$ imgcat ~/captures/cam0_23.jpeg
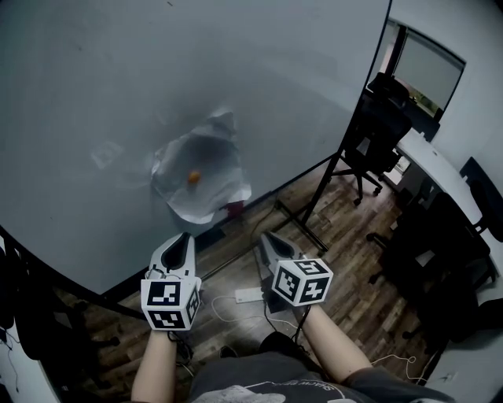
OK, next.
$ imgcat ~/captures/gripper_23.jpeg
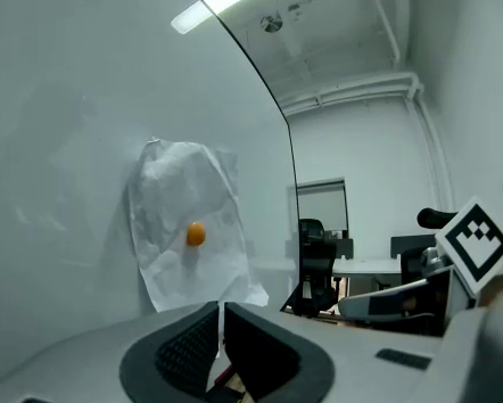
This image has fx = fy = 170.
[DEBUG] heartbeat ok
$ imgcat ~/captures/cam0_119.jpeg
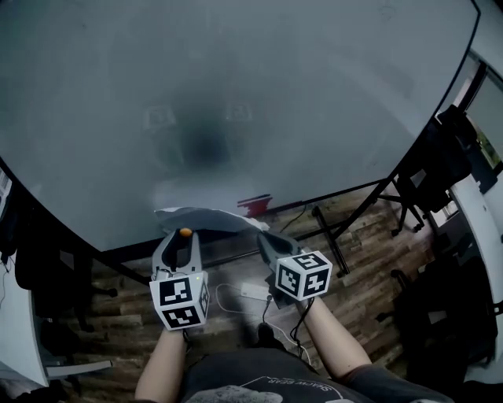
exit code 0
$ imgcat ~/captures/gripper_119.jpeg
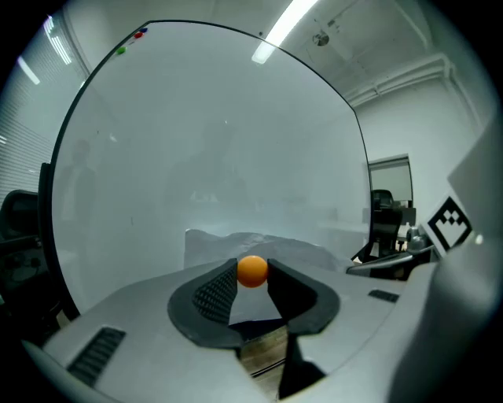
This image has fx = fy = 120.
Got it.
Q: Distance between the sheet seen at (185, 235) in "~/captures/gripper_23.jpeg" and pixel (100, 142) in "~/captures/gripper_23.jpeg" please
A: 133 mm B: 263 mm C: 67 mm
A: A: 133 mm
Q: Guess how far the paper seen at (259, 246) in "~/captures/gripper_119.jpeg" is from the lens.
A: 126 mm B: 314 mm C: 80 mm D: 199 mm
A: D: 199 mm
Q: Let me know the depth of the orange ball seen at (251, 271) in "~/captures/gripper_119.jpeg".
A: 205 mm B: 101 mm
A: B: 101 mm
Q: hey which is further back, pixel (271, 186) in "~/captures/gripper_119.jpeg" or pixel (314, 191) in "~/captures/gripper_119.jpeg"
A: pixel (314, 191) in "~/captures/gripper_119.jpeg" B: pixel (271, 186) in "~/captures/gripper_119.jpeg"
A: A: pixel (314, 191) in "~/captures/gripper_119.jpeg"
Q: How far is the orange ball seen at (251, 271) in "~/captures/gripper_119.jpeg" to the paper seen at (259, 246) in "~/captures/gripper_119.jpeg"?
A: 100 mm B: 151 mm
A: A: 100 mm
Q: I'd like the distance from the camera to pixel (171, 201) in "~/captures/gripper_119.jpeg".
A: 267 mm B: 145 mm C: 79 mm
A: B: 145 mm
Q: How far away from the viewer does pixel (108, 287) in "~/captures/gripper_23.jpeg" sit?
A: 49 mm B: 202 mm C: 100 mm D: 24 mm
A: C: 100 mm
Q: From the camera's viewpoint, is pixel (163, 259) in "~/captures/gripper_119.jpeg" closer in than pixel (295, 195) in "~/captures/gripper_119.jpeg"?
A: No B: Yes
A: B: Yes
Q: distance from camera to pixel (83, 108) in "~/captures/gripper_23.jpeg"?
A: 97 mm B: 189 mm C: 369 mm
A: A: 97 mm
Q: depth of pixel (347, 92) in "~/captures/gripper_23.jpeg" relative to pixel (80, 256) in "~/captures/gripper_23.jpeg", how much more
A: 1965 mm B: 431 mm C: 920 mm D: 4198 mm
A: A: 1965 mm
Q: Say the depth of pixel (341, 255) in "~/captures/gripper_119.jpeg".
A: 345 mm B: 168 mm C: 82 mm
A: A: 345 mm
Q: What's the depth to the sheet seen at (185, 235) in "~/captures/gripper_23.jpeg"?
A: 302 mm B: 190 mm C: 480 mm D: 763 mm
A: B: 190 mm
